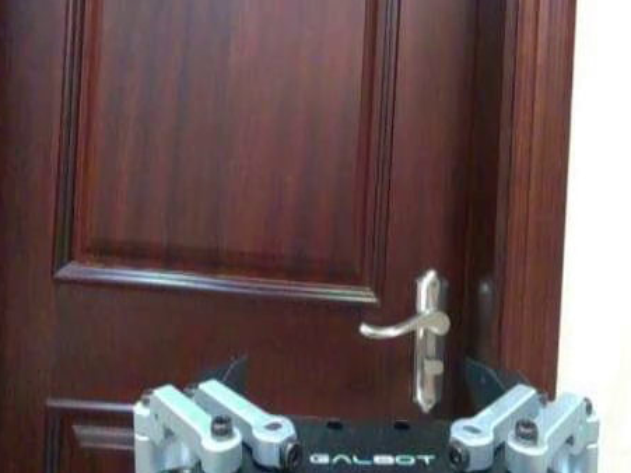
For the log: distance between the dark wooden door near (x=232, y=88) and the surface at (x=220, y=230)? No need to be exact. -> The distance is about 14 cm.
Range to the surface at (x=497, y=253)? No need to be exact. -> About 51 cm from the camera.
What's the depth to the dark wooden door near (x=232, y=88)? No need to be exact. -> The depth is 59 cm.
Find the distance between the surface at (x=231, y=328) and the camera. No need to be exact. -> Close to 60 cm.
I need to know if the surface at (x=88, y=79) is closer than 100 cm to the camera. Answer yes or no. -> Yes
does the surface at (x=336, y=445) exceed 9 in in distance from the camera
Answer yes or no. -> No
